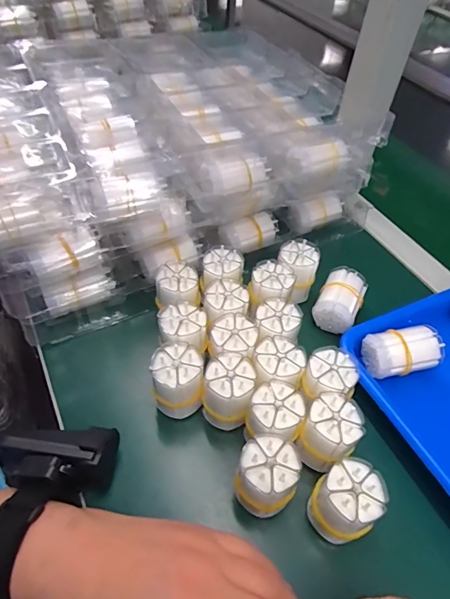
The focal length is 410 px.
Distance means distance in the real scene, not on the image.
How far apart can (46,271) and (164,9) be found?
2.114 feet

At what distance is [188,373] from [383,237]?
0.34 m

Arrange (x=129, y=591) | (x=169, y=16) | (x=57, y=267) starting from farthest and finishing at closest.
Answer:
(x=169, y=16), (x=57, y=267), (x=129, y=591)

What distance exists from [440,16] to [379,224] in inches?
47.32

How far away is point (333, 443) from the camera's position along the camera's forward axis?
283 mm

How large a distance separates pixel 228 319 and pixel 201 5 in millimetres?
723

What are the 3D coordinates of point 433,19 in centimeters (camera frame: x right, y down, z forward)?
(65.5, -88.1, 130.0)

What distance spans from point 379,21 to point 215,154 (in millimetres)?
222

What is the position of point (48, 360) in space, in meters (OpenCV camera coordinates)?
(-0.171, 0.060, 0.401)

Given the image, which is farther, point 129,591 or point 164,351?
point 164,351

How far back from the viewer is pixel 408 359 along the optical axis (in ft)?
1.15

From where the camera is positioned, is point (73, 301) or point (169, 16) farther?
point (169, 16)

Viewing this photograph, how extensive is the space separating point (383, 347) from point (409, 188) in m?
0.38

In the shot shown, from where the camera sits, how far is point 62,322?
1.284 ft

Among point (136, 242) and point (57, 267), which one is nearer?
point (57, 267)

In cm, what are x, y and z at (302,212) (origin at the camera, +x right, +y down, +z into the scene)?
(9.0, -10.1, 48.1)

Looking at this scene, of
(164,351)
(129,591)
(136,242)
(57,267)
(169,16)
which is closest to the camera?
(129,591)

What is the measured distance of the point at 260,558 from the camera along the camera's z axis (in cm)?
26.5

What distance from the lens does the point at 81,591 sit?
0.23 m

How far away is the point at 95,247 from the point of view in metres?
0.38

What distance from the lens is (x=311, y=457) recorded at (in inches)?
12.58

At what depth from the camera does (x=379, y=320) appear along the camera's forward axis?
0.39 metres

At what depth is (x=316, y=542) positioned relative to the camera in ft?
1.01
